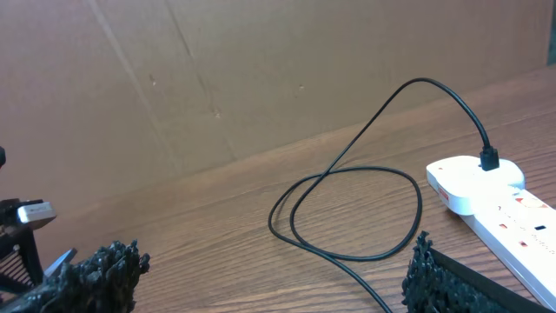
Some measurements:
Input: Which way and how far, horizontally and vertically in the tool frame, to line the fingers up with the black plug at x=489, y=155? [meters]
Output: It's 0.204 meters to the right and 0.040 meters down in the gripper's frame.
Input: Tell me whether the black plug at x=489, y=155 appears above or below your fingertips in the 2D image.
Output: In the 2D image, the black plug at x=489, y=155 is above the fingertips.
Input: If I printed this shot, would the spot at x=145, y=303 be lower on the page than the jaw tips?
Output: Yes.
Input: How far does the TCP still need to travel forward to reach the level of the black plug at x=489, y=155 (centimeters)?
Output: Still 17.3 centimeters.
